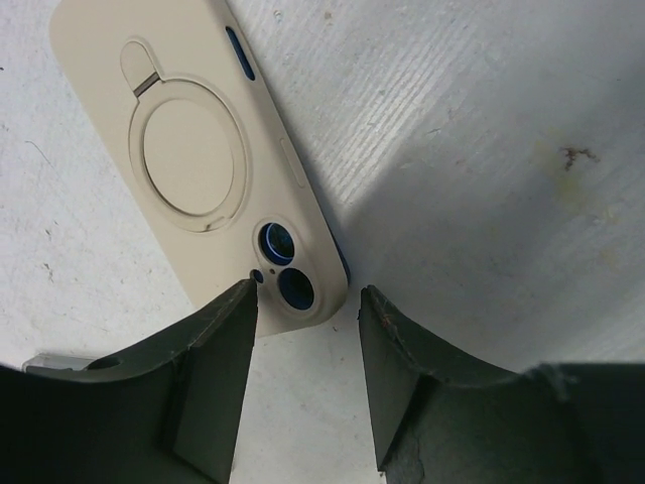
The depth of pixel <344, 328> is 6.3 in.
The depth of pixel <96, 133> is 7.0 in.
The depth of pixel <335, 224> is 5.8 in.
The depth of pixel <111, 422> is 2.1 in.
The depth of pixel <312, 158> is 5.6 in.
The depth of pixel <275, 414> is 7.6 in.
